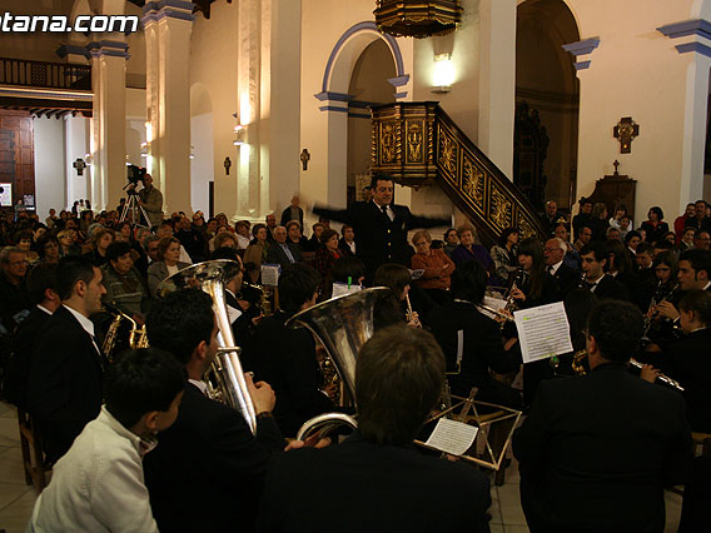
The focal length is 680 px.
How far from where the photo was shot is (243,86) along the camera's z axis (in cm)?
1063

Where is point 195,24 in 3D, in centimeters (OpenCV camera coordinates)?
(-496, -752, 2122)

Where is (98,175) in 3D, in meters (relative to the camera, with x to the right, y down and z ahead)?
(-6.46, -2.28, 17.15)

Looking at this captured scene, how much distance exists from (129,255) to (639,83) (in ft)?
32.3

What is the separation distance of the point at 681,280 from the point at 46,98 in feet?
61.6

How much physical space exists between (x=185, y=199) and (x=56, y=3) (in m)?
12.9

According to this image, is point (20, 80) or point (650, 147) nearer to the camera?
point (650, 147)

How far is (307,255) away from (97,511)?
6.62 m

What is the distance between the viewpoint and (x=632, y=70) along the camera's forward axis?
39.4 ft

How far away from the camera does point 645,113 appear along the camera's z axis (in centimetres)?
1191

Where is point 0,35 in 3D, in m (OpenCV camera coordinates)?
(-10.99, -7.15, 21.12)

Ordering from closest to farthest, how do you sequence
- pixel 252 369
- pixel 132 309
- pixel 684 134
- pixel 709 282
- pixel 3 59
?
pixel 252 369
pixel 709 282
pixel 132 309
pixel 684 134
pixel 3 59

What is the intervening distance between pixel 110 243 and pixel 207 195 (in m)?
16.8

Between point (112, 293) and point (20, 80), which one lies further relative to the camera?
point (20, 80)

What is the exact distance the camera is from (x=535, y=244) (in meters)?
4.97

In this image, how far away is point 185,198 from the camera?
42.3 ft

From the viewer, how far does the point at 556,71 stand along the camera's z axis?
61.0 ft

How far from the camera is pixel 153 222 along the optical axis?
35.8 feet

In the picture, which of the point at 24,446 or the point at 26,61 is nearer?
the point at 24,446

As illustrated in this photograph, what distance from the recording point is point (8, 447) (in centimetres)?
445

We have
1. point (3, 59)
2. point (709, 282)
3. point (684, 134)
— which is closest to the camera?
point (709, 282)

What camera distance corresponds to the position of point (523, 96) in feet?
58.1

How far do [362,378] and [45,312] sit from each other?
2323 mm
